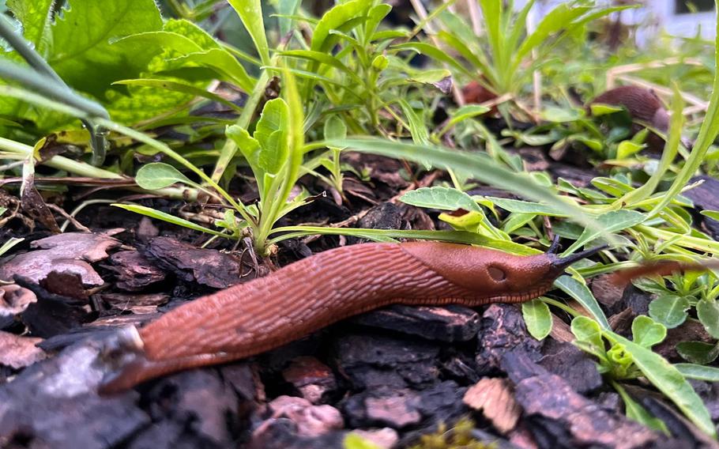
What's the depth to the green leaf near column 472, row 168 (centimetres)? About 11.6 cm.
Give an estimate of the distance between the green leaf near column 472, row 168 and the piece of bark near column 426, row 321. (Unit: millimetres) About 43 mm.
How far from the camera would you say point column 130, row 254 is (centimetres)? About 16.1 cm.
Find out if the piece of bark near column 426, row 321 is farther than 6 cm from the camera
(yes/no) Yes.
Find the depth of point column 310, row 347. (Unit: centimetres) About 14.6 cm.
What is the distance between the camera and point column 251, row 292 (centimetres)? About 13.6 cm.
